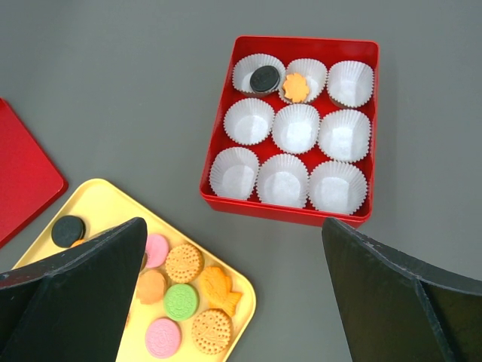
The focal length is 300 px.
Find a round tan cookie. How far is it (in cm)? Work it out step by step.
Position in the image: (212, 333)
Opposite edges: (192, 331), (231, 331)
Apparent span = 231 - 192 = 39 px
Actual span ~ 4.7 cm
Depth = focal length * actual span / apparent span = 300 * 4.7 / 39 = 36.2 cm
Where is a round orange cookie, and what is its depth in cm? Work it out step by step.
Position in the image: (151, 282)
Opposite edges: (151, 269), (151, 303)
Apparent span = 303 - 269 = 34 px
Actual span ~ 4.0 cm
Depth = focal length * actual span / apparent span = 300 * 4.0 / 34 = 35.3 cm
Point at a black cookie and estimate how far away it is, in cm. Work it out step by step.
Position in the image: (69, 228)
Opposite edges: (53, 240), (81, 220)
Apparent span = sqrt((81 - 53)**2 + (240 - 220)**2) = 34 px
Actual span ~ 4.7 cm
Depth = focal length * actual span / apparent span = 300 * 4.7 / 34 = 41.5 cm
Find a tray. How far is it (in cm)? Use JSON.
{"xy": [98, 201], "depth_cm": 43.2}
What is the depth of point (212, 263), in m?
0.377
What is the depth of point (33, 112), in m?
0.511
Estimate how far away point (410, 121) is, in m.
0.409
